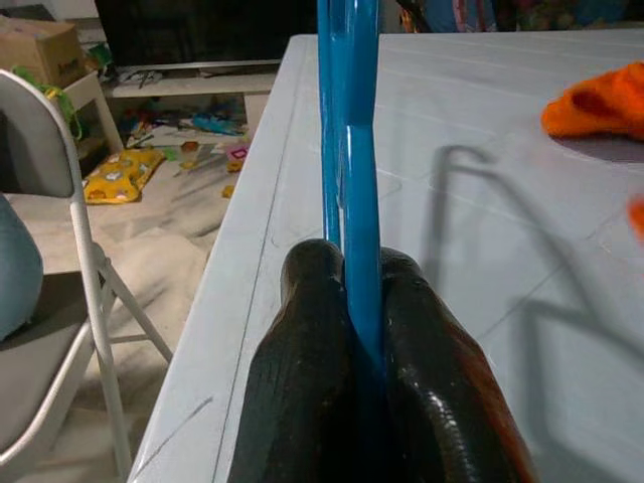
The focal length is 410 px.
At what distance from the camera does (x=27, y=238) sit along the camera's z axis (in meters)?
0.584

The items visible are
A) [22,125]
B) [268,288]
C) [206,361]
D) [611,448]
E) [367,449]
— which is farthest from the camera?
[22,125]

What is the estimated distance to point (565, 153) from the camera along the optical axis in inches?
12.05

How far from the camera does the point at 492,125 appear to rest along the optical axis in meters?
0.352

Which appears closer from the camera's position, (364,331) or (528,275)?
(364,331)

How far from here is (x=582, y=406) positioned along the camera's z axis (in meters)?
0.148

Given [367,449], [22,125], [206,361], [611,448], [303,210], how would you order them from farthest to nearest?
[22,125] > [303,210] > [206,361] > [611,448] > [367,449]

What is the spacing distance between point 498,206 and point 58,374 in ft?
1.913

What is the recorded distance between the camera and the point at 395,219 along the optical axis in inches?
9.59

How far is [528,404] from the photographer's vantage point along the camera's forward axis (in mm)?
149

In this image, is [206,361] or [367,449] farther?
[206,361]

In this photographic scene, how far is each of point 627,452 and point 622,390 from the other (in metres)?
0.025

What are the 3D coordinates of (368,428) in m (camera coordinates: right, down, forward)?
(0.007, 0.030, 0.065)

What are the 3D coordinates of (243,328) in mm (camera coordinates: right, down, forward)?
(-37, 38, 181)

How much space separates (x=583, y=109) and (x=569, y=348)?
0.225 metres

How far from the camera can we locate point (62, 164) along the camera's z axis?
0.583 metres

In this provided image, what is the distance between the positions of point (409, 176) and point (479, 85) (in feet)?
0.763

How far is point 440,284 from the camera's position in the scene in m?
0.199

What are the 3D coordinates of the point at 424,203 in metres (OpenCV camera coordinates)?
(0.062, -0.024, 0.257)

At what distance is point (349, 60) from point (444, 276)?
0.485ft

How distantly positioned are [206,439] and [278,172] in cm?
19.6

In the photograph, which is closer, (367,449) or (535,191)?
(367,449)

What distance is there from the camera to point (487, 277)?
202mm
